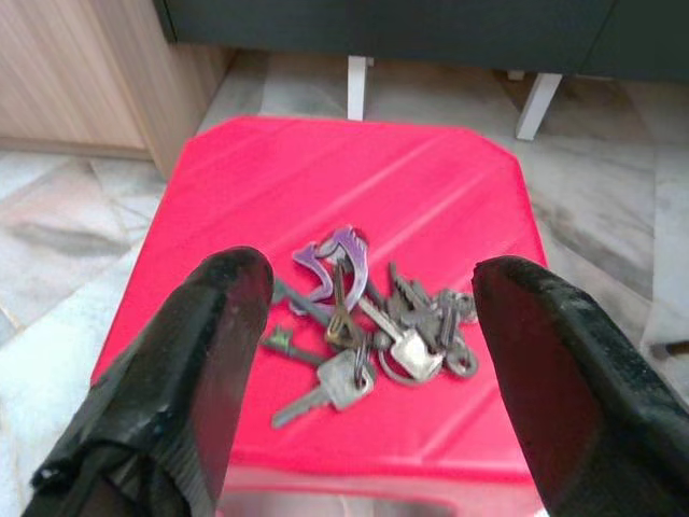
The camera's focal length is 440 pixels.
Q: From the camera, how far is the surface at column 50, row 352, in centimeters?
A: 70
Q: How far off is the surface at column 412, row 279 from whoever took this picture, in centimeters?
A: 26
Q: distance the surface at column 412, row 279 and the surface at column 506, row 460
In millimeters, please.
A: 105
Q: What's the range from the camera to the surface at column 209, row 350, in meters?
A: 0.06
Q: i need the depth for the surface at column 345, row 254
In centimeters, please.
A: 26
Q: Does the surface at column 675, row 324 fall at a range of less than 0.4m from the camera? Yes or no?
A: no
